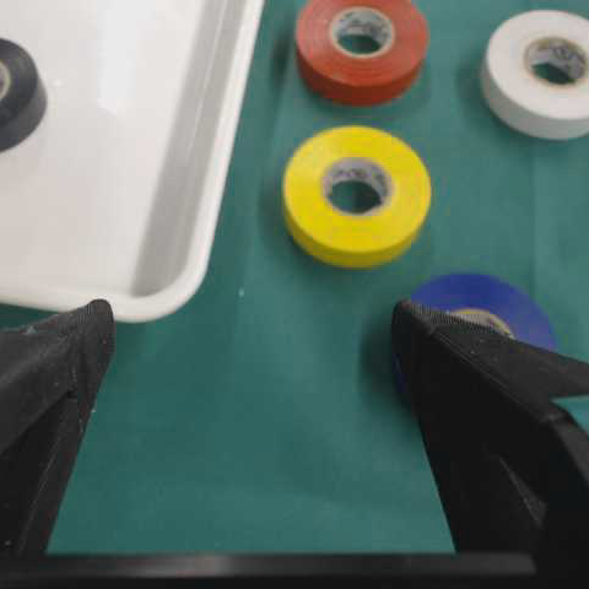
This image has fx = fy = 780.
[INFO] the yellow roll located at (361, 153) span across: 73 mm
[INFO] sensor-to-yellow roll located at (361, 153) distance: 402 mm
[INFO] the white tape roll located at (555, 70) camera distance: 444 mm
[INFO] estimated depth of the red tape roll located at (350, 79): 422 mm
